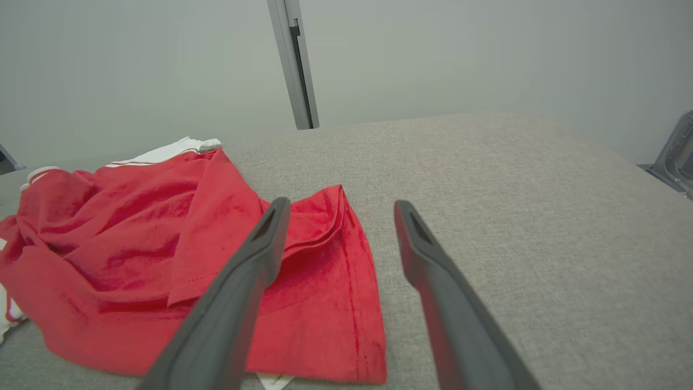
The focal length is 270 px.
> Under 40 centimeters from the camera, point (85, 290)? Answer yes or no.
yes
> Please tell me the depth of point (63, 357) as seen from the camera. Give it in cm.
14.8 centimeters
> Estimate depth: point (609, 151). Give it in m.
0.289 meters
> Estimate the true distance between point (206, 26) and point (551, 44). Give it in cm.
76.9 centimeters
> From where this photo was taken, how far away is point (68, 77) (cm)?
64.1 centimeters
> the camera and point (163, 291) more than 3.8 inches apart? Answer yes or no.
yes
